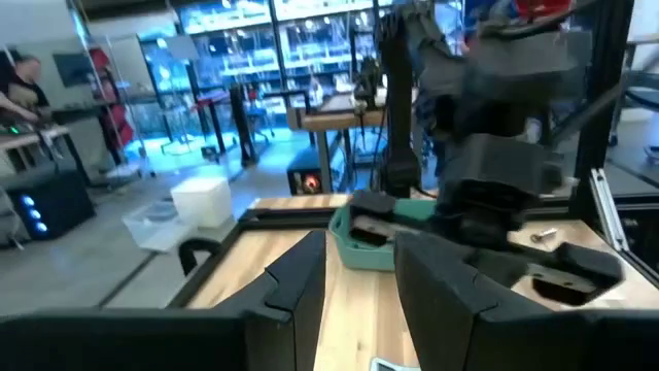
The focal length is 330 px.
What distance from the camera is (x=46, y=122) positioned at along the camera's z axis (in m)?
3.136

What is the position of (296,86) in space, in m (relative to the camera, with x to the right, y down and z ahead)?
(-0.489, -1.370, 4.448)

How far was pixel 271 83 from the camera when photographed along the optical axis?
4478mm

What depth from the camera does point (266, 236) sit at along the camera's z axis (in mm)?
754

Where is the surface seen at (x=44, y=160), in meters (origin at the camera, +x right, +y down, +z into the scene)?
(-2.729, -0.269, 3.122)

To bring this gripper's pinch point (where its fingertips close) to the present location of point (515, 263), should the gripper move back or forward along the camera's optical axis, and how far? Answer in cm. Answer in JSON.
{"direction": "forward", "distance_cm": 11.0}

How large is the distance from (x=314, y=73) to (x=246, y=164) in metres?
1.496

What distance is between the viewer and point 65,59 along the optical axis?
3.351 m

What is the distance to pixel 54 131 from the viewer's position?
306.3 cm

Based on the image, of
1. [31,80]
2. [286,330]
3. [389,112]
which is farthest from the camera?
[31,80]

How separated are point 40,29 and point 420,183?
5.067 metres

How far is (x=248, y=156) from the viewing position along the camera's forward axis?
14.063ft

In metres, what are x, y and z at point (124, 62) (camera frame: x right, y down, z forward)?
(-2.748, -1.663, 4.344)

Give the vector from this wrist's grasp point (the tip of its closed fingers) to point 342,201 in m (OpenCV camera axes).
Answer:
(0.015, 0.015, 0.769)

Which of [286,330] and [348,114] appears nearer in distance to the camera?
[286,330]

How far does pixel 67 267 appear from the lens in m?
2.394

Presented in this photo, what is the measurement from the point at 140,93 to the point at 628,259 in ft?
16.960

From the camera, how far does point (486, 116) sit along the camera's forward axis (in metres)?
0.249

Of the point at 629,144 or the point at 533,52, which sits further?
the point at 629,144

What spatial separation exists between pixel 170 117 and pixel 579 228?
5017 mm

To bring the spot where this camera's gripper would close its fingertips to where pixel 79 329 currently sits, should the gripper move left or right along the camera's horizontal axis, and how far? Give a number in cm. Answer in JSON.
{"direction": "left", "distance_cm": 3.7}

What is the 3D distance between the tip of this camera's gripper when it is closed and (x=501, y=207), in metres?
0.163

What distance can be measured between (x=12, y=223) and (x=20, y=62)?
149.1 cm

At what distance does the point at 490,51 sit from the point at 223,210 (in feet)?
9.021

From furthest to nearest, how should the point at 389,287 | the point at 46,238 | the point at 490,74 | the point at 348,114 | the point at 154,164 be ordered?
1. the point at 154,164
2. the point at 46,238
3. the point at 348,114
4. the point at 389,287
5. the point at 490,74

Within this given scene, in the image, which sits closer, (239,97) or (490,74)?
(490,74)

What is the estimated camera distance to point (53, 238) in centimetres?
284.6
